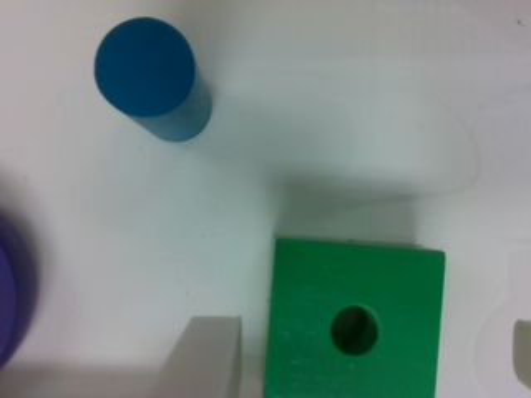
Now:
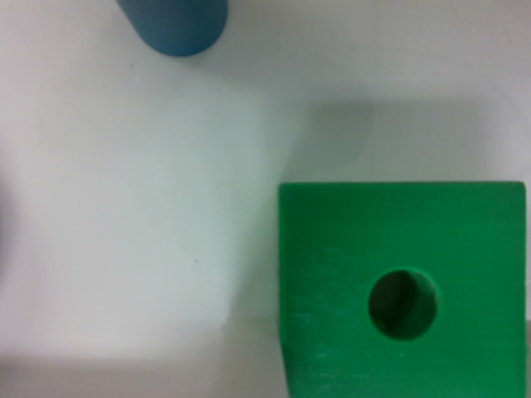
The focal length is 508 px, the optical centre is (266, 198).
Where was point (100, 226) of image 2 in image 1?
[116, 269]
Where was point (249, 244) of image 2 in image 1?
[231, 283]
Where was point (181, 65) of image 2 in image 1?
[179, 146]
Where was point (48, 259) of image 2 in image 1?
[77, 295]
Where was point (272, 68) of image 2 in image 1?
[249, 148]
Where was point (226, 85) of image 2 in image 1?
[213, 161]
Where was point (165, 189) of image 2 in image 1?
[166, 241]
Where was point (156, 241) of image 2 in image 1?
[159, 281]
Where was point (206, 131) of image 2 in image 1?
[198, 196]
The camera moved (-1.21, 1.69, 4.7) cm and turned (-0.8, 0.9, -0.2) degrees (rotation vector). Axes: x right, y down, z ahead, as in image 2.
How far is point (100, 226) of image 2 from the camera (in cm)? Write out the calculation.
Same point in image 1: (116, 269)
Lens distortion: small
Without the rotation = (116, 269) rotated by (0.8, -0.9, 0.2) degrees = (107, 262)
Shift in y = 262 - 226 = 36 px
Pixels from centre = 262 - 198 = 64 px
Depth = (focal length · move down - pixels from centre · move ahead) / shift = (508 · 1.69 - 64 · 4.7) / 36 = (858.52 - 300.8) / 36 = 557.72 / 36 = 15.5 cm
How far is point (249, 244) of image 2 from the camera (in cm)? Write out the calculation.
Same point in image 1: (231, 283)
Lens distortion: small
Without the rotation = (231, 283) rotated by (0.8, -0.9, 0.2) degrees = (223, 276)
Shift in y = 276 - 244 = 32 px
Pixels from centre = 276 - 198 = 78 px
Depth = (focal length · move down - pixels from centre · move ahead) / shift = (508 · 1.69 - 78 · 4.7) / 32 = (858.52 - 366.6) / 32 = 491.92 / 32 = 15.4 cm
